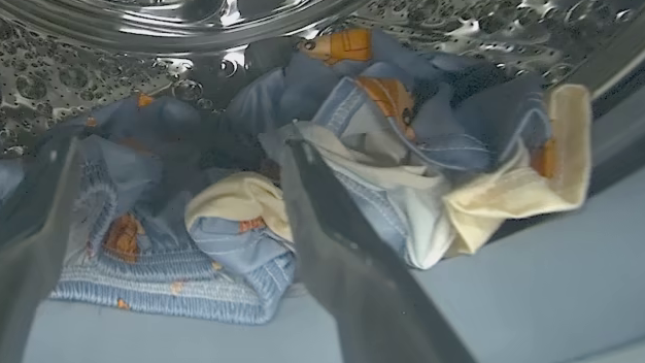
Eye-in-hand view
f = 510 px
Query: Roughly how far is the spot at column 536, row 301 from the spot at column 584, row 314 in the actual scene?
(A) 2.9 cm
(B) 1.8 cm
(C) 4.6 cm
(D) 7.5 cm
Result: (B)
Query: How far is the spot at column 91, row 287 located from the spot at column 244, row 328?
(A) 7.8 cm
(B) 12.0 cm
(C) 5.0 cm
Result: (A)
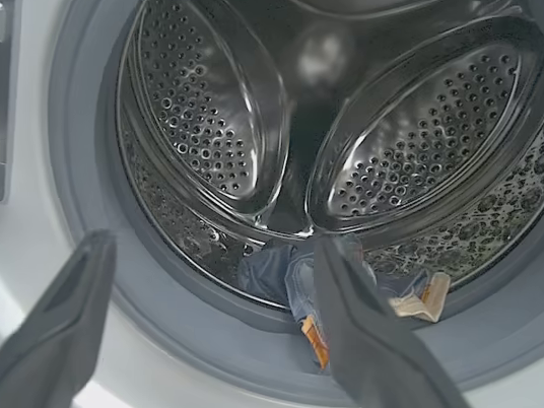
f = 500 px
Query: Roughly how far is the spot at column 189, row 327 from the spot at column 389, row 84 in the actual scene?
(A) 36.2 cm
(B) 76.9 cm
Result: (A)
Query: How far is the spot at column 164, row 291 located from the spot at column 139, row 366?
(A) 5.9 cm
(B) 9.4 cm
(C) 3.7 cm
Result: (A)
